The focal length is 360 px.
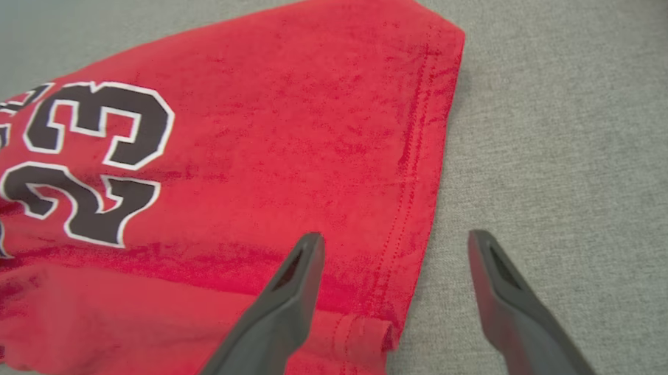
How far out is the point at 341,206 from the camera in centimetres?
17.8

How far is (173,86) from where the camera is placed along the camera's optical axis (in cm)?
20.1

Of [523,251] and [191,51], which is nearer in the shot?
[523,251]

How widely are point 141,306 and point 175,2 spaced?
0.867ft

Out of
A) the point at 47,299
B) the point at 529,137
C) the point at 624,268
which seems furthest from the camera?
the point at 47,299

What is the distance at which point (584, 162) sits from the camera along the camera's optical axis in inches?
6.19

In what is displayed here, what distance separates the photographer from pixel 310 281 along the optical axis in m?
0.092

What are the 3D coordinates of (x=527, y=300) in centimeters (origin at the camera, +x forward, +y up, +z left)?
(7.3, -2.4, -4.2)

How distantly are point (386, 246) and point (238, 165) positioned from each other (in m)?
0.089

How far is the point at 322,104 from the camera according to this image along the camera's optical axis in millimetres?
189

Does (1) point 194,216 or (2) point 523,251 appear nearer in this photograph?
(2) point 523,251

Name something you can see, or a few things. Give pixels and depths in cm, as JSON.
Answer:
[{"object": "garment", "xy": [279, 95], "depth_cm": 19.4}]

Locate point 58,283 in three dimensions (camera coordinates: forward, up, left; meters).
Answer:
(0.196, -0.049, 0.140)

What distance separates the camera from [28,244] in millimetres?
212

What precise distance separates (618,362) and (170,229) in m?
0.209

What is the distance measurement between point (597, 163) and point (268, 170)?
160 millimetres

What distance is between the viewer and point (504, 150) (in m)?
0.171

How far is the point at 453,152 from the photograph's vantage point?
0.179 meters
